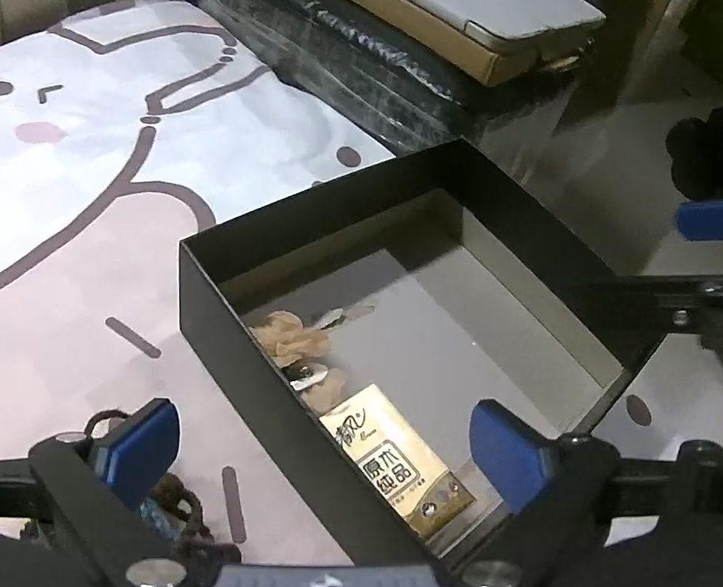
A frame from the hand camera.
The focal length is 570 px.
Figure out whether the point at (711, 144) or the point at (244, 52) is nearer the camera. the point at (244, 52)
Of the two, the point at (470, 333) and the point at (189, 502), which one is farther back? the point at (470, 333)
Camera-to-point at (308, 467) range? 22.9 cm
